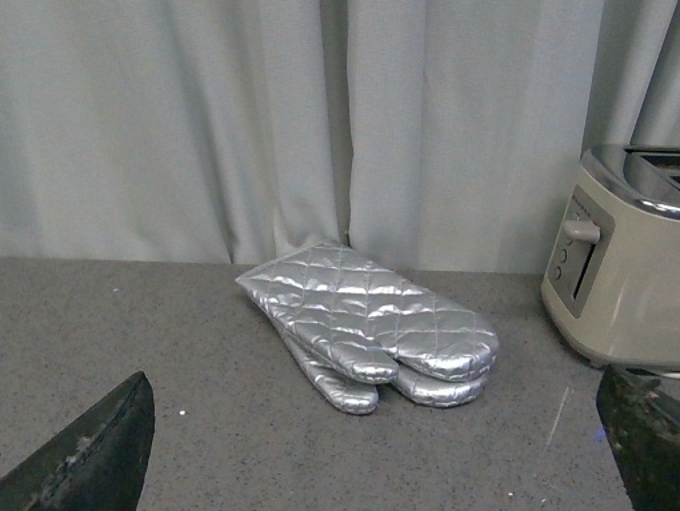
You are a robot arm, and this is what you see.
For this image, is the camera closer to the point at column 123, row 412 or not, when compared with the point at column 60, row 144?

yes

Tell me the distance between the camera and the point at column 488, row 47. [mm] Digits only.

567

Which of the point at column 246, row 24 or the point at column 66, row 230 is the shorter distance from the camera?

point at column 246, row 24

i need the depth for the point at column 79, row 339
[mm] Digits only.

543

